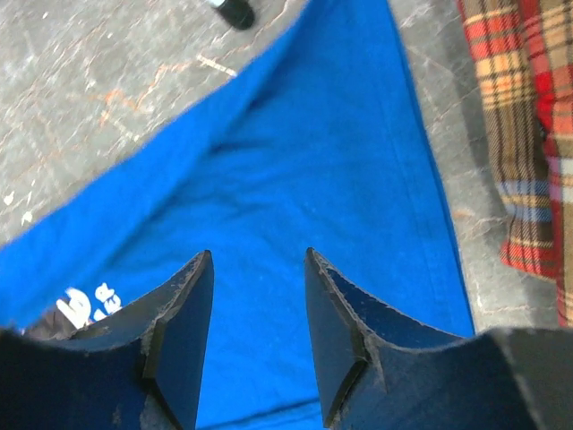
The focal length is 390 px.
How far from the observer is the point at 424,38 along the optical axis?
0.783 ft

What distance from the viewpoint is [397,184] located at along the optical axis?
249 millimetres

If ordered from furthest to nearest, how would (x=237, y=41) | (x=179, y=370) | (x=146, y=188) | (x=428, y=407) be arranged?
1. (x=146, y=188)
2. (x=237, y=41)
3. (x=179, y=370)
4. (x=428, y=407)

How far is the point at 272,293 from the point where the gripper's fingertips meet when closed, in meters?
0.131

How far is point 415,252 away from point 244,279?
0.117 metres

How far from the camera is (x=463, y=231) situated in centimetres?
24.5

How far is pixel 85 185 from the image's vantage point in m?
0.302

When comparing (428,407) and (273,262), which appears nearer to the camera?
(428,407)

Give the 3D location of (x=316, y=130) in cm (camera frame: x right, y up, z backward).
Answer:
(1.9, 5.6, -25.6)

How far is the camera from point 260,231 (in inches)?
10.68

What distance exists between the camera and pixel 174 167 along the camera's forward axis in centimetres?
28.1

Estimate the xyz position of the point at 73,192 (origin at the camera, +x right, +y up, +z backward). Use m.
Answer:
(-0.174, 0.019, -0.305)

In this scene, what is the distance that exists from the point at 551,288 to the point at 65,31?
0.384 metres

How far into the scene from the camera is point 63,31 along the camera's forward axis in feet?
0.961

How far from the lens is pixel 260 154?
0.872ft

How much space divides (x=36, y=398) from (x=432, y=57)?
258mm

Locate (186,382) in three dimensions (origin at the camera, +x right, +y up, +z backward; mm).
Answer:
(-24, -40, -91)

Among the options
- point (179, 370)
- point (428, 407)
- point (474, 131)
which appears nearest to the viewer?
point (428, 407)

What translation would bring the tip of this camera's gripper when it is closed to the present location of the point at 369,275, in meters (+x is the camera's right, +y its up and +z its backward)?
(0.065, -0.022, -0.109)

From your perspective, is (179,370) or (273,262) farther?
(273,262)

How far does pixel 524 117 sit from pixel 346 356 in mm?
181

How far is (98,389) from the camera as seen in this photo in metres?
0.049

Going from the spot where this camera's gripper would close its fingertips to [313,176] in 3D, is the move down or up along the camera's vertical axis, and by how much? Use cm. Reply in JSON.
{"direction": "up", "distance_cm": 4.3}

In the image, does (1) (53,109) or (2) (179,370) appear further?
(1) (53,109)

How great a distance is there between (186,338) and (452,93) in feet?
0.717

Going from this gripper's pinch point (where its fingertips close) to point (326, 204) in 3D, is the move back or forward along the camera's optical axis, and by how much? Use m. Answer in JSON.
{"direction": "forward", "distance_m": 0.111}

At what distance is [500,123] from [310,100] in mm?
111
